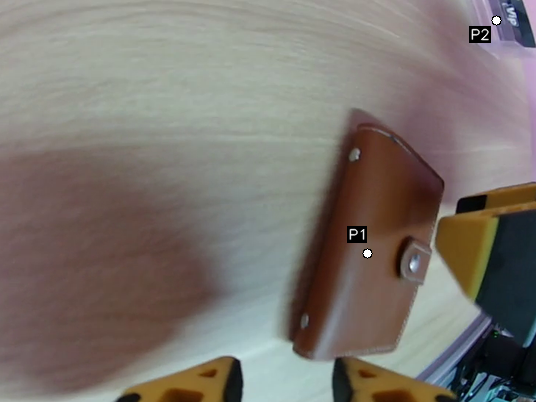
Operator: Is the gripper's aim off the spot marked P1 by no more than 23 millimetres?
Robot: No
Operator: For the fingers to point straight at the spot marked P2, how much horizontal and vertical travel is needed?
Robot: Right by 238 millimetres / up by 180 millimetres
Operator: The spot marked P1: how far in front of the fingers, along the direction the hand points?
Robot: About 51 millimetres
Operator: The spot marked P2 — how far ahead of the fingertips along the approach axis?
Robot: About 235 millimetres
